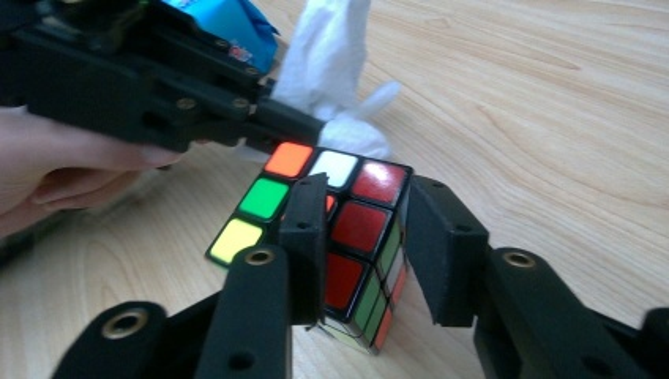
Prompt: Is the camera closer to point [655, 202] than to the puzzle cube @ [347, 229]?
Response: No

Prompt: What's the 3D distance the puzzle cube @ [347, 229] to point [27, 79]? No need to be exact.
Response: 107 millimeters

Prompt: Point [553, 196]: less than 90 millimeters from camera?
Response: No

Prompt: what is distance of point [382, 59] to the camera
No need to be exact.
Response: 247 millimeters

